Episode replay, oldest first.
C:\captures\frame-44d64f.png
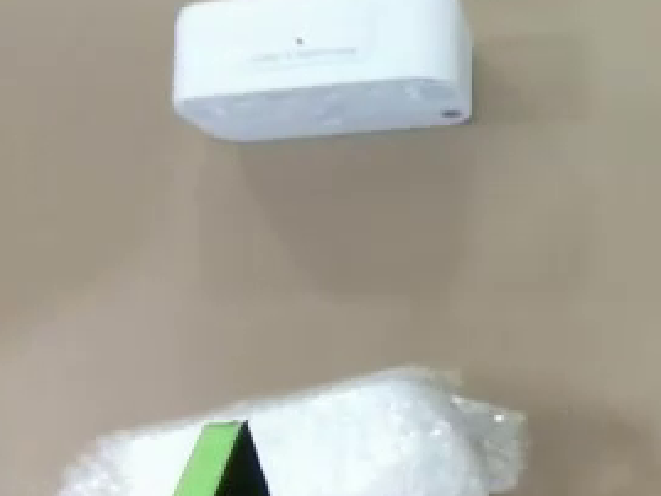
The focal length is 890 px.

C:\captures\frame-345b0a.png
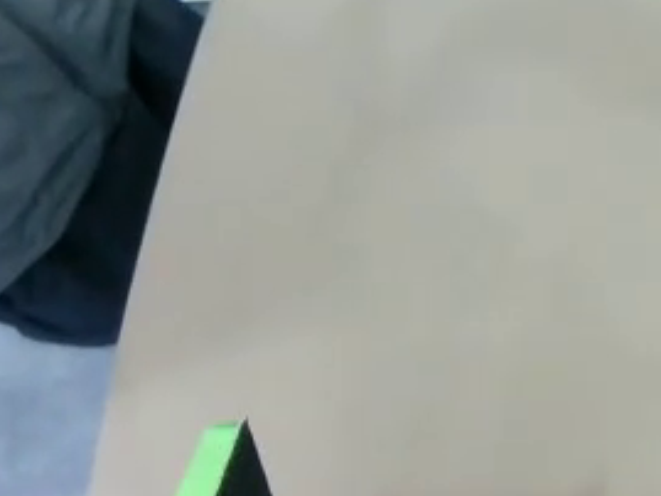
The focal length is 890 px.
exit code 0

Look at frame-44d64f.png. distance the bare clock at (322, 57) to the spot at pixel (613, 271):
16.3 centimetres
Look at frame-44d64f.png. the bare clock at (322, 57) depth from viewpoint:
38.2 centimetres
